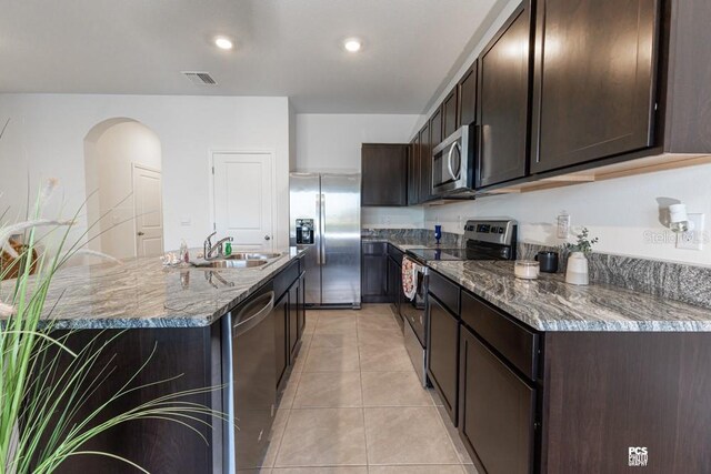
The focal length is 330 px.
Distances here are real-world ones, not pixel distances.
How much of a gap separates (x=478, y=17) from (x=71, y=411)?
10.2 feet

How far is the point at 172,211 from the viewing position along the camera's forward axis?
416 centimetres

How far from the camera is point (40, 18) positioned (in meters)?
2.50

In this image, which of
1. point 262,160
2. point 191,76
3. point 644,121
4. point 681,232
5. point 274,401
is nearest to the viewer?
point 644,121

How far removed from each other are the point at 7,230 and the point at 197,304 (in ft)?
1.94

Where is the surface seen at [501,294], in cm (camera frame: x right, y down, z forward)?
(56, 22, 127)

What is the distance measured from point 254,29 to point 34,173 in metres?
3.49

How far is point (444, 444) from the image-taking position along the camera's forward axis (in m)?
1.74

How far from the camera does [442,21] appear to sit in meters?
2.48

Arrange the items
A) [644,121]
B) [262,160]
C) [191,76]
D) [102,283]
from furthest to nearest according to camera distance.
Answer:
[262,160]
[191,76]
[102,283]
[644,121]

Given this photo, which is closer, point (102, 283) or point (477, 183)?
point (102, 283)

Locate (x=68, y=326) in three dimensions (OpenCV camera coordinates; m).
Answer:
(-0.81, 0.25, 0.94)

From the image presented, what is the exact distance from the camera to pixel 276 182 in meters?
4.16

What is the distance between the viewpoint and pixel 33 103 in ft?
13.0

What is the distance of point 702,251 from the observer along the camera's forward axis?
3.61 ft

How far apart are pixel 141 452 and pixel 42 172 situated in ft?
15.0

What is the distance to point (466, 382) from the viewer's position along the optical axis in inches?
61.0

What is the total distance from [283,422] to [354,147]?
147 inches

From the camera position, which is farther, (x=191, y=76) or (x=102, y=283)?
(x=191, y=76)

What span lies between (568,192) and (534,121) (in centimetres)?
52

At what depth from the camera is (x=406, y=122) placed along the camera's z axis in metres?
4.80

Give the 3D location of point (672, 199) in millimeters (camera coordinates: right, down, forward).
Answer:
(1148, -137, 1202)

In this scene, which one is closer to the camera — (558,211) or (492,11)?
(558,211)
